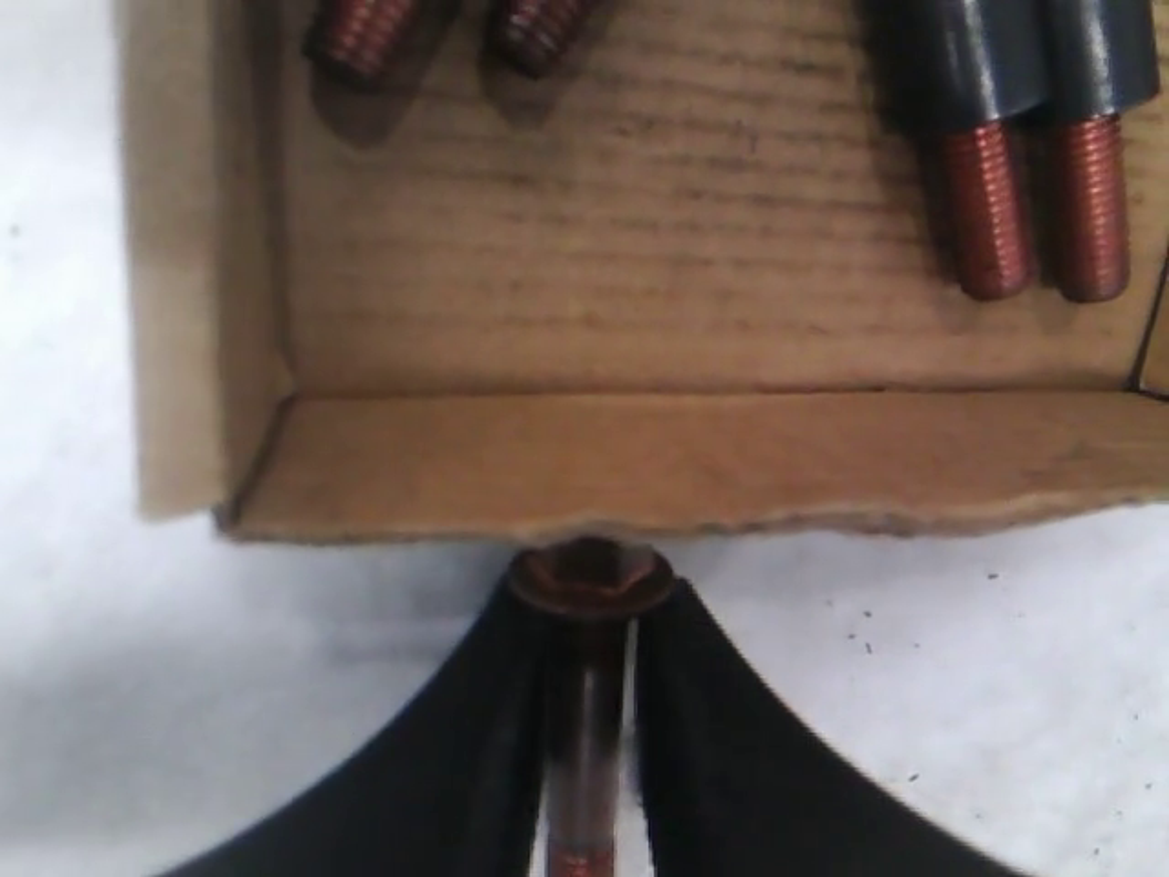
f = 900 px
Spin the picture half a turn in its own plane. Which side of the copper bolt @ 992,242 is the copper-coloured bolt @ 355,35 on then, right or left?
Right.
If I put my fingers on the right side of the copper-coloured bolt @ 355,35, from the camera's view, are they between the copper-coloured bolt @ 355,35 and the copper bolt @ 992,242?
Yes.
Would the copper-coloured bolt @ 355,35 have a bigger row number than the copper bolt @ 992,242 in an image array where row 0 is the top?
No.
If a scanner read this picture from top to bottom, which of the copper bolt @ 992,242 or the copper-coloured bolt @ 355,35 would get scanned first?
The copper-coloured bolt.
